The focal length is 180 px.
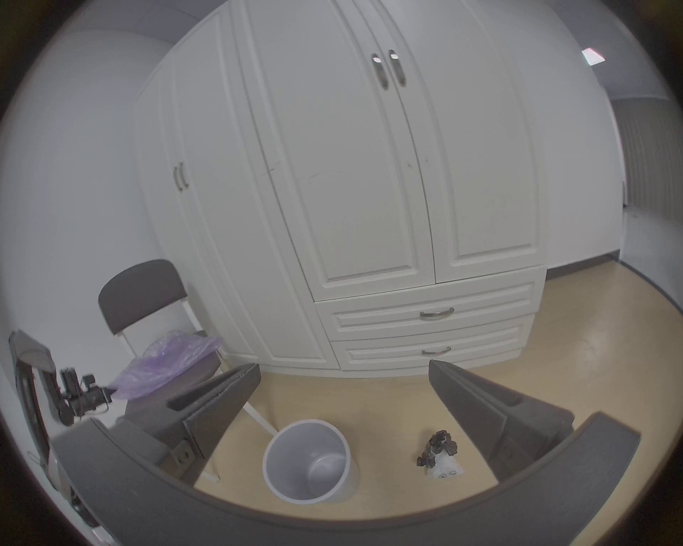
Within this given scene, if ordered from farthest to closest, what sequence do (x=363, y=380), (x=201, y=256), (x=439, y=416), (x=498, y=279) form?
(x=363, y=380) > (x=201, y=256) > (x=439, y=416) > (x=498, y=279)

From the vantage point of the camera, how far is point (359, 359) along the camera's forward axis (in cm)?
70.8

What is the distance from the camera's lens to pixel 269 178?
0.48m

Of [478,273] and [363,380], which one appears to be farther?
[363,380]

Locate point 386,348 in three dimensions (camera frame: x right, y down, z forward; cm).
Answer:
(17.1, 28.0, 65.2)

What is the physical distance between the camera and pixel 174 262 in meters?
0.73

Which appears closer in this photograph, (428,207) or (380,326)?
(428,207)

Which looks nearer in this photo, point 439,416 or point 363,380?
point 439,416

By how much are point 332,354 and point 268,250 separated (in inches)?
19.16

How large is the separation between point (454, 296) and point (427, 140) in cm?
43.9

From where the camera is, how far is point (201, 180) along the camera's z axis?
0.52 metres

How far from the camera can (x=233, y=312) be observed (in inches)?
29.98

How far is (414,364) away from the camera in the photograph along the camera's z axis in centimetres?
66.1

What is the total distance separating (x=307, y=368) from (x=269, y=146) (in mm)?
907

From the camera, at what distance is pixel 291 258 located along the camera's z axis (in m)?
0.58

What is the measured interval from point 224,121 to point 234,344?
101.2cm

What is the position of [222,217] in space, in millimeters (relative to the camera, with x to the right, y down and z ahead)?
(-419, -199, 566)

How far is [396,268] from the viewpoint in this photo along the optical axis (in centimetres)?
52.0

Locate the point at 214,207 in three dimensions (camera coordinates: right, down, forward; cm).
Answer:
(-45.4, -23.6, 55.7)

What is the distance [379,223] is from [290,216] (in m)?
0.26

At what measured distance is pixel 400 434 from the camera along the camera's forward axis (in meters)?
0.49

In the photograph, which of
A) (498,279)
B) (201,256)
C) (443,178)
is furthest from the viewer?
(201,256)

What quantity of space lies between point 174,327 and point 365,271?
3.987 feet
